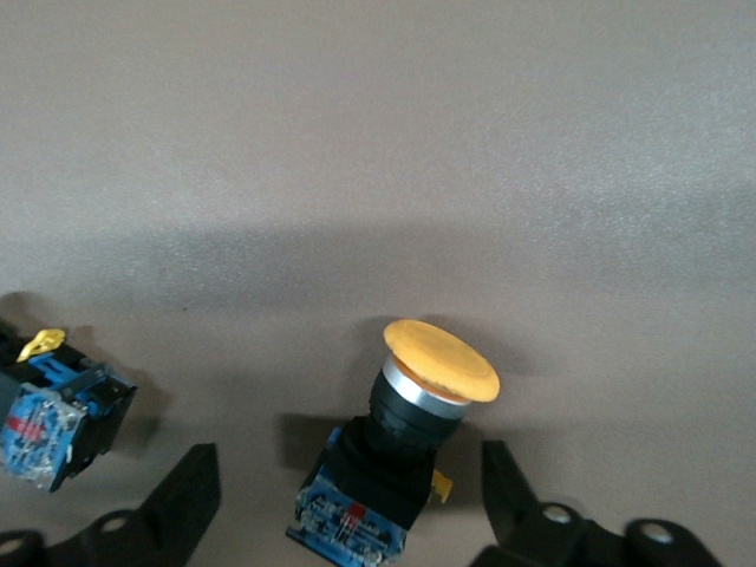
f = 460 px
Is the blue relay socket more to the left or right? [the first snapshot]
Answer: left
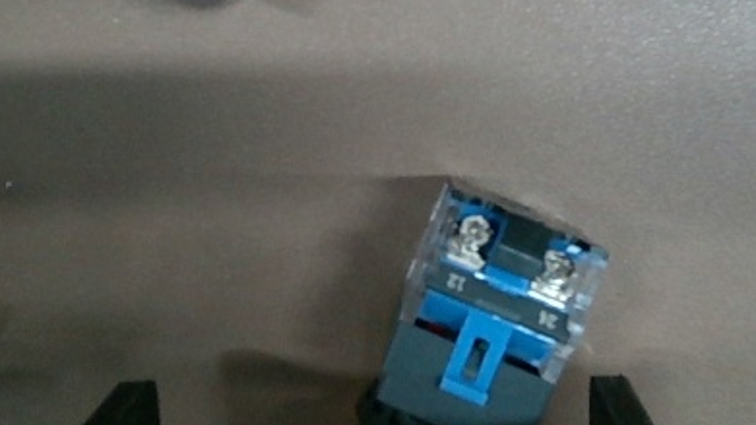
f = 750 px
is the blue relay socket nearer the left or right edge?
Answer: right
